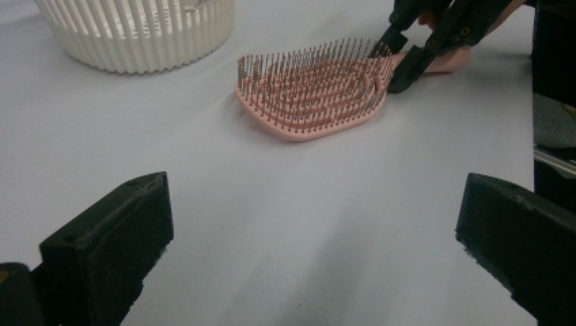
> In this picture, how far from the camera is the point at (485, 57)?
That's 0.320m.
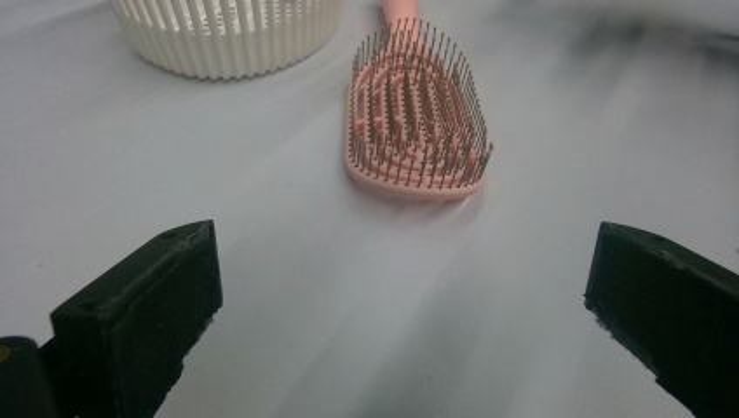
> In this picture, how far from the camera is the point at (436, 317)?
That's 0.154m.
